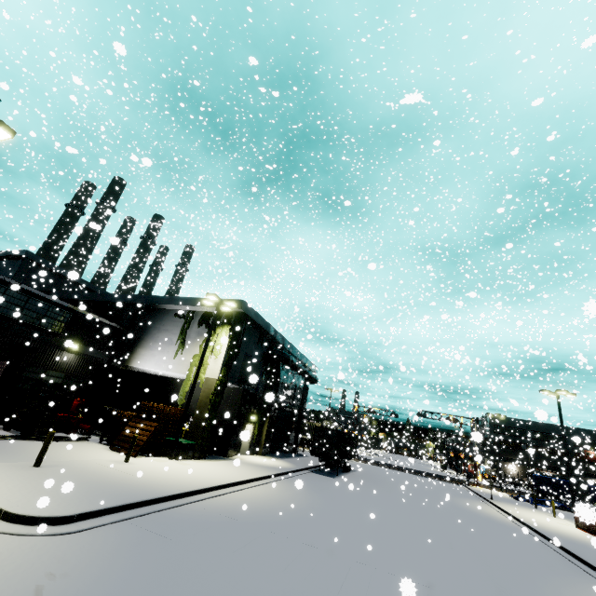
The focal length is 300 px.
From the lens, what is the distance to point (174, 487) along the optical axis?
1159 cm

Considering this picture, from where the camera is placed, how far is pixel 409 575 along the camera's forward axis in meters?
8.61

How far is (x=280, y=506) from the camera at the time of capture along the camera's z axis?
13.0 meters

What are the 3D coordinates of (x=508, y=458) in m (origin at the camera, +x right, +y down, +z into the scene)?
(50.79, 38.68, 71.75)

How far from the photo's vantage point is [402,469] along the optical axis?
147ft

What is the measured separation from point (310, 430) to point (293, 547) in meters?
44.8

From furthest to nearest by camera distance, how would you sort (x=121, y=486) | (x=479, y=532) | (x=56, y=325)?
1. (x=56, y=325)
2. (x=479, y=532)
3. (x=121, y=486)

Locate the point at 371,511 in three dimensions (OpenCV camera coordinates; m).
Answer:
(3.78, 11.04, 15.40)

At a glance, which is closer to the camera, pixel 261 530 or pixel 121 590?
pixel 121 590

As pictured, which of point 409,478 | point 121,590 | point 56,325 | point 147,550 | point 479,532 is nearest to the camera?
point 121,590

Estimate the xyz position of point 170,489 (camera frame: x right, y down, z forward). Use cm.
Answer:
(-480, 722, 1125)

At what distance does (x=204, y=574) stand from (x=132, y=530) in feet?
8.92

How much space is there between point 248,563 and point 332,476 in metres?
20.3

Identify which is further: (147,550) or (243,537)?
(243,537)

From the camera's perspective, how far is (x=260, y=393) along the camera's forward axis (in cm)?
2727

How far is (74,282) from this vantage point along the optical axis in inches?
1570

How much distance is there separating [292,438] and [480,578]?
28.1 metres

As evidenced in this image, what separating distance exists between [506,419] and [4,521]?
9534cm

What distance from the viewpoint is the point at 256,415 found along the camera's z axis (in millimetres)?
26641

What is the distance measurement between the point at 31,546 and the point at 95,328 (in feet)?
60.6

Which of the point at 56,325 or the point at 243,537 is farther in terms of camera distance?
the point at 56,325

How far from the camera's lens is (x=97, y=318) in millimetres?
21891

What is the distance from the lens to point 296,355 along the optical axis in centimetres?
3247
